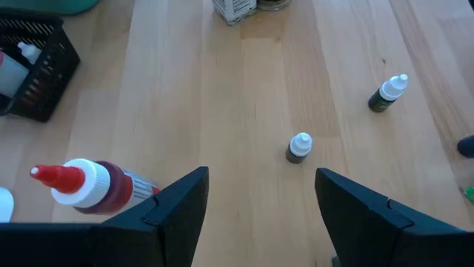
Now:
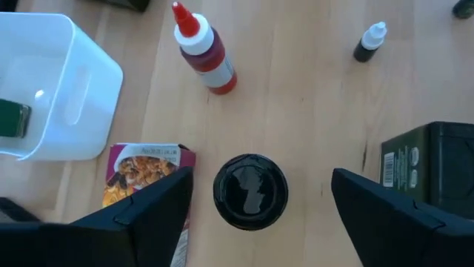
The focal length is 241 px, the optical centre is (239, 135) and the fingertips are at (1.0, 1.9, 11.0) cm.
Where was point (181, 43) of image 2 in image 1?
[68, 202]
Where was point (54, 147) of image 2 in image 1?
out of view
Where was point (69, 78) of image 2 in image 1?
out of view
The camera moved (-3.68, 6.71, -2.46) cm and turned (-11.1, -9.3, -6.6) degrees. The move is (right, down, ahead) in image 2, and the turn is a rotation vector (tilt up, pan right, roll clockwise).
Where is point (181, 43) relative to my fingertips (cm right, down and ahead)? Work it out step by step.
Match in image 1: (68, 202)
Lens distortion: small
With the camera's turn undone = (68, 202) rotated by (11.1, 9.3, 6.6) degrees = (121, 134)
Parallax in y = 134 - 43 = 91 px
Pixels from centre = 134 - 135 = -1 px
Depth = (focal length × move down - pixels from centre × move ahead) / parallax = (241 × 6.71 - (-1) × (-2.46)) / 91 = (1617.11 - 2.46) / 91 = 1614.65 / 91 = 17.7 cm
Right of the camera = (x - centre x) × depth / focal length = (181 - 239) × 17.7 / 241 = -4.3 cm
Down from the camera = (y - centre y) × depth / focal length = (43 - 135) × 17.7 / 241 = -6.8 cm
From the fingertips = (right, down, depth) - fingertips = (-4.3, -6.8, 17.7) - (1.0, 1.9, 11.0) = (-5.3, -8.7, 6.7) cm
Is that point where the fingertips would close? no
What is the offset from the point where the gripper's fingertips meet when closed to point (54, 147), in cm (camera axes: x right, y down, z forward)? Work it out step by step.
Match in image 1: out of view, so can't triangulate
Depth by eye ≈ 21.6 cm
Right of the camera ≈ -16.8 cm
Down from the camera ≈ 1.1 cm
From the fingertips = (right, down, depth) - fingertips = (-16.8, 1.1, 21.6) - (1.0, 1.9, 11.0) = (-17.8, -0.8, 10.6) cm
Is that point where the fingertips would close? no
